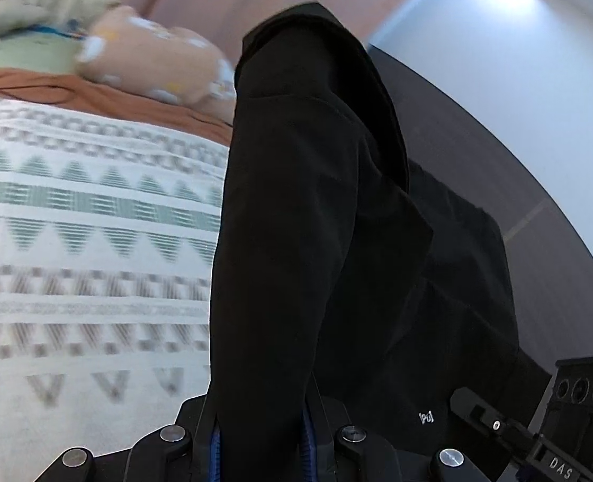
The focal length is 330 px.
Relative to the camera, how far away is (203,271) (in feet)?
1.794

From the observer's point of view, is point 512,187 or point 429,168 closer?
point 512,187

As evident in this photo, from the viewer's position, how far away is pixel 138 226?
0.520m

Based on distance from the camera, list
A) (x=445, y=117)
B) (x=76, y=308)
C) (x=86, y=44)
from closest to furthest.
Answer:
(x=76, y=308) → (x=86, y=44) → (x=445, y=117)

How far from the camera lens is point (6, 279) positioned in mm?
291

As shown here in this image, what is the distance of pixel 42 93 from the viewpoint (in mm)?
576

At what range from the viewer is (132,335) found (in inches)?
14.61

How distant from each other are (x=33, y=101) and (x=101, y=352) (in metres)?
0.656

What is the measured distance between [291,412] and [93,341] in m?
0.354

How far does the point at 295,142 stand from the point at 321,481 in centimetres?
9.2

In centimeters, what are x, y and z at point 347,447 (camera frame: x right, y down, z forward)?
(1.4, 4.9, 6.7)

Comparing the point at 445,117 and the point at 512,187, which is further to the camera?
the point at 445,117

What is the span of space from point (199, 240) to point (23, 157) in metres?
0.392

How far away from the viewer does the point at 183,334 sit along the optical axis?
1.405 ft

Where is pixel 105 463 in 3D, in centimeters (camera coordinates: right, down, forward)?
(-4.6, 5.4, 5.6)

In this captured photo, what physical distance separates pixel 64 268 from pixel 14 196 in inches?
6.84

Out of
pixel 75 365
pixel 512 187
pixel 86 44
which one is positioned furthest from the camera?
pixel 512 187

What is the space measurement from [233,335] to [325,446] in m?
0.039

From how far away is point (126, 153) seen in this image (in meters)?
0.636

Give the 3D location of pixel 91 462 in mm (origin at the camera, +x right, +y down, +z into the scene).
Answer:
(-47, 51, 52)

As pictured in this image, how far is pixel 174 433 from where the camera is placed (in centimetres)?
6.7

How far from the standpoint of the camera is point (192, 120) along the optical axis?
0.931 metres

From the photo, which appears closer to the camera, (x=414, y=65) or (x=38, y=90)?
(x=38, y=90)
